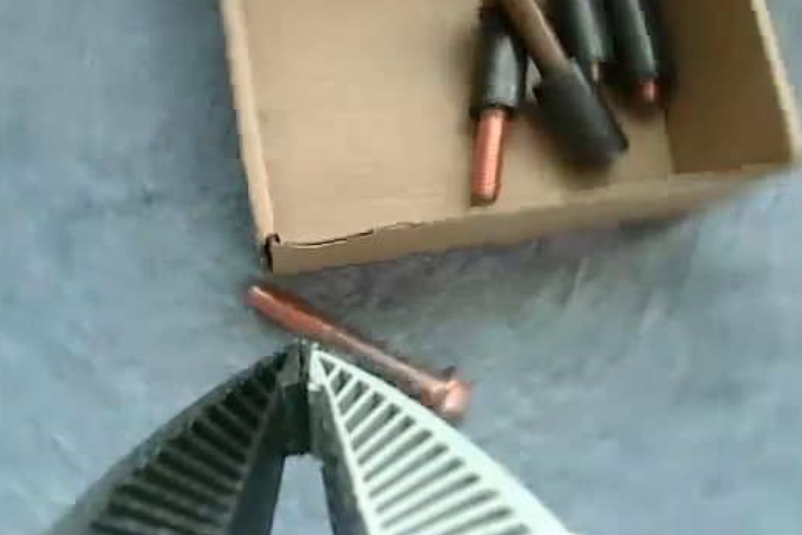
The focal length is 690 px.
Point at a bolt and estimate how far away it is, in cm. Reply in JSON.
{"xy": [357, 347], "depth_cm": 22.4}
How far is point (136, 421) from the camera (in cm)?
21.9
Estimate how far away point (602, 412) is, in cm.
22.2
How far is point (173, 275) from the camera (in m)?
0.23
